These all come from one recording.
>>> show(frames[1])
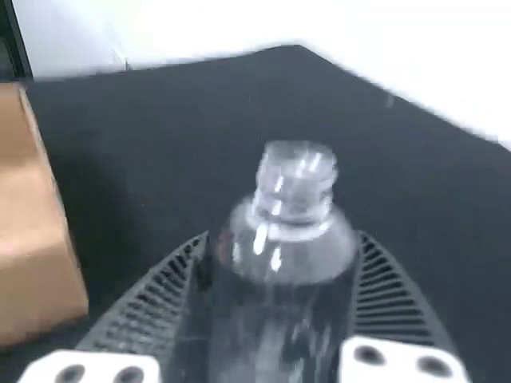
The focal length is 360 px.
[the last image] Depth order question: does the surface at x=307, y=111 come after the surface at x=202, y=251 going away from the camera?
Yep.

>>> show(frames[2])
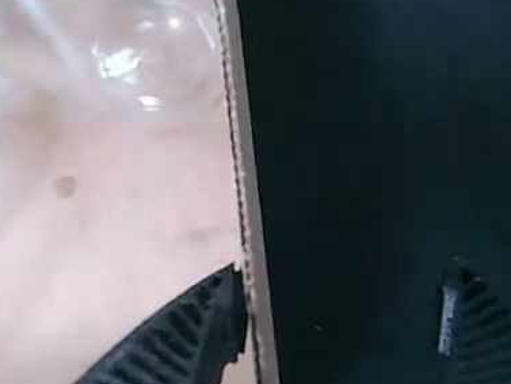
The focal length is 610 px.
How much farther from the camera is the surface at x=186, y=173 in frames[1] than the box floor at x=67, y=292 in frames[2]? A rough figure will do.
0.07 meters.

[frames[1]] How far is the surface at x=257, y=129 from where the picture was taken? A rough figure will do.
About 0.28 meters.

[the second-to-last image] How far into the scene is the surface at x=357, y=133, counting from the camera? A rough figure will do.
About 0.29 meters.

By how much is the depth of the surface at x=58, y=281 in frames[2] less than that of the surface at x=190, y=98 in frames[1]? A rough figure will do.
0.14 meters.

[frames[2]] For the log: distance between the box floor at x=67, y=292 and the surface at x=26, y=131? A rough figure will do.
About 0.04 meters.

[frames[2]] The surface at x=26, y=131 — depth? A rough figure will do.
About 0.17 meters.

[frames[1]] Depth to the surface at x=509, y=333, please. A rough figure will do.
About 0.18 meters.

